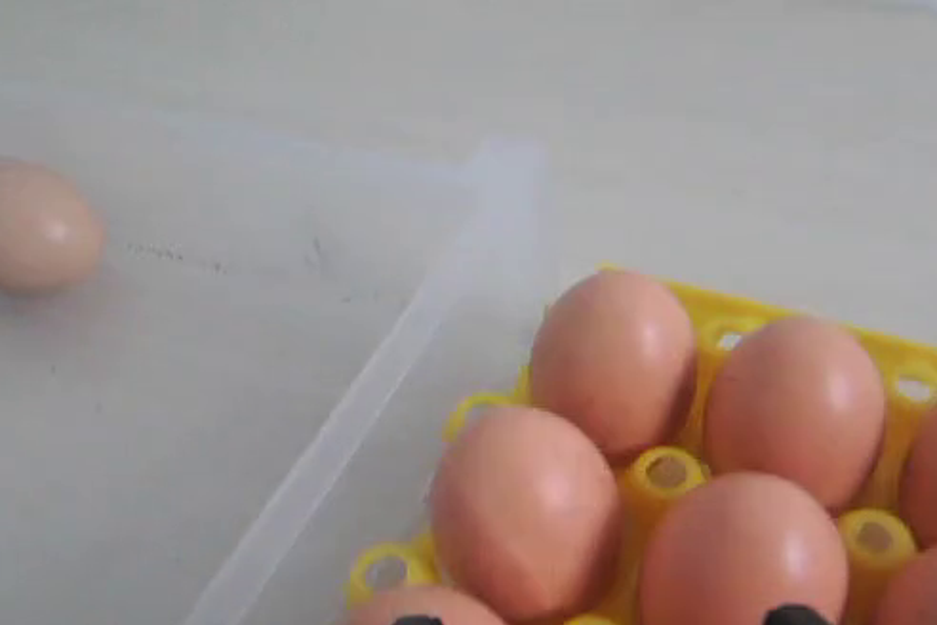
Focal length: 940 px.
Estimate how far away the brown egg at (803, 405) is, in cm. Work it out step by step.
True span ~ 3.9 cm
Edge pixels: (715, 378), (882, 431)
Apparent span = sqrt((882 - 715)**2 + (431 - 378)**2) = 175 px
Distance = focal length * true span / apparent span = 940 * 3.9 / 175 = 20.9 cm
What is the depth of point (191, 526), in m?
0.27
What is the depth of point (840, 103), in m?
0.39
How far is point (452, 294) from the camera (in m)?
0.23
